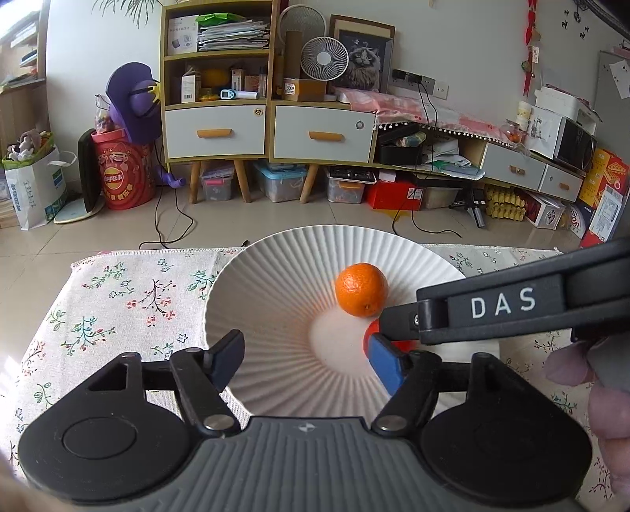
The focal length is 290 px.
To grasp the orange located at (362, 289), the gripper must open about 4.0 centimetres.
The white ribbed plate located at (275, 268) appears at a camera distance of 23.6 centimetres.
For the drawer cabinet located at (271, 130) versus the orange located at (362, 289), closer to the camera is the orange.
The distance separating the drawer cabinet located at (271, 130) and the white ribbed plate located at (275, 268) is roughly 83.2 centimetres.
